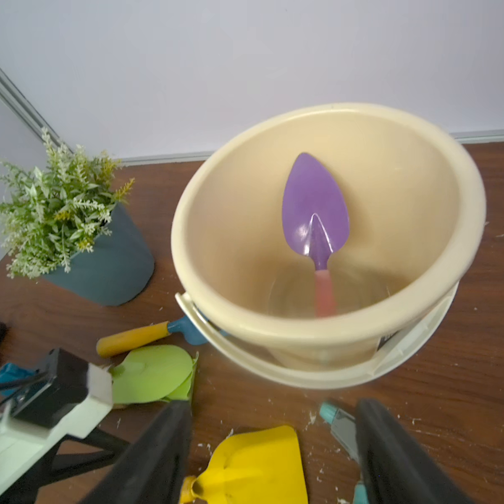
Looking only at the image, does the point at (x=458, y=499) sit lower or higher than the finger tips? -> In the image, the point at (x=458, y=499) appears lower than the finger tips.
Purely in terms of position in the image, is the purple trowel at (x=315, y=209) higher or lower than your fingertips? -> In the image, the purple trowel at (x=315, y=209) appears higher than the fingertips.
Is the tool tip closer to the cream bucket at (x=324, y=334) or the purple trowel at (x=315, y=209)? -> It would be the cream bucket.
